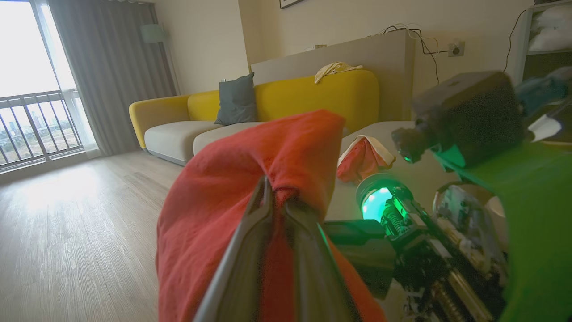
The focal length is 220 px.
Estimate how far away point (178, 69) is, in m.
3.261
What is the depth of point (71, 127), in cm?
274.9
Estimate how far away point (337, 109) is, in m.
1.393
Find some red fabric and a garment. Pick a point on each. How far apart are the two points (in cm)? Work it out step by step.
Red fabric: pixel (362, 162), depth ~ 54.3 cm
Garment: pixel (336, 67), depth ~ 147.9 cm
Offset across the image ~ 62.9 cm
Depth offset = 147.9 - 54.3 = 93.6 cm
Total distance = sqrt(offset across the image**2 + depth offset**2) = sqrt(62.9**2 + 93.6**2) = 112.8 cm
